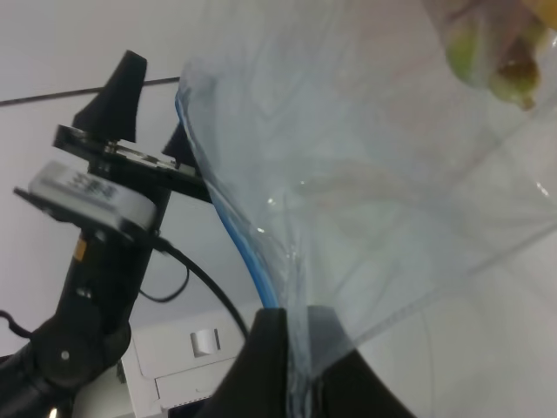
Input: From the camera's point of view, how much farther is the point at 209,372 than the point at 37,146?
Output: Approximately 66 centimeters.
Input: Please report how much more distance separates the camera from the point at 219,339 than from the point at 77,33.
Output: It's 67 centimeters farther away.
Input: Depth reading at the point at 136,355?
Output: Approximately 137 centimeters.
